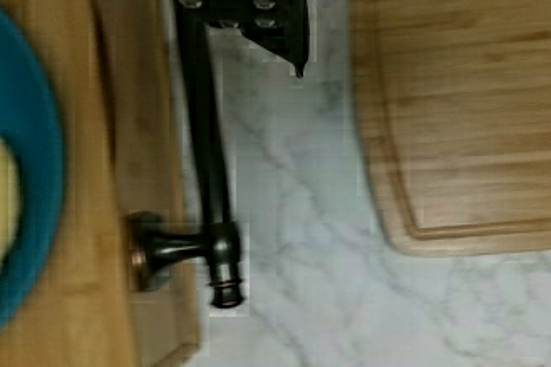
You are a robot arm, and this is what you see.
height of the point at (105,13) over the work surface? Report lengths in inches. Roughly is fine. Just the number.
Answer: 4
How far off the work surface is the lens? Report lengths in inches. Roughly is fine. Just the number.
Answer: 17
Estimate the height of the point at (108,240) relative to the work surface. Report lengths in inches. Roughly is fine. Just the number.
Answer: 5
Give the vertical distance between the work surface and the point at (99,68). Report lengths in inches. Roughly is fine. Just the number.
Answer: 5
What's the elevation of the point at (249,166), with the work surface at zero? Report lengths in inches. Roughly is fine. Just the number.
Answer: 0
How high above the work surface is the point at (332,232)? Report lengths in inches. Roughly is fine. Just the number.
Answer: 0
